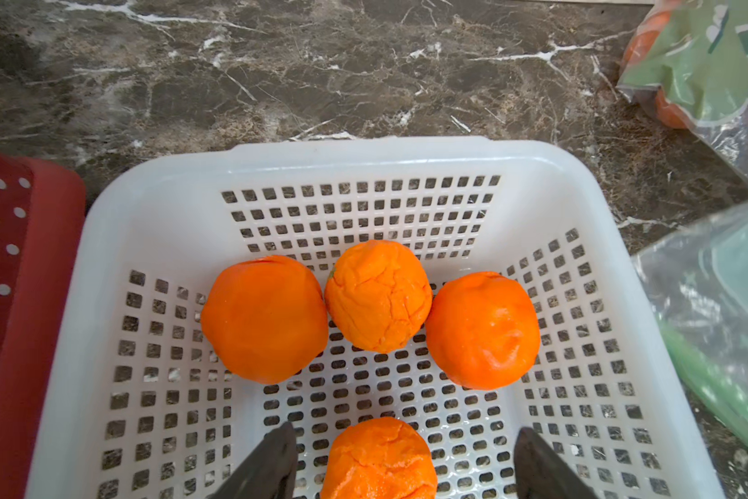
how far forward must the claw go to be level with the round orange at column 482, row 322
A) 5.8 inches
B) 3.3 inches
B

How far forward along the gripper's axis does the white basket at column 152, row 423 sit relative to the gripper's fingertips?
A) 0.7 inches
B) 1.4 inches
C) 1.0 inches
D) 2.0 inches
B

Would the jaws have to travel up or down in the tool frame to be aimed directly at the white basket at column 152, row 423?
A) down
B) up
A

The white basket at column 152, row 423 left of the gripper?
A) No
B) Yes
B

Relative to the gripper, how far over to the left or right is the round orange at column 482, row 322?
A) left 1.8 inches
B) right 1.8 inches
B

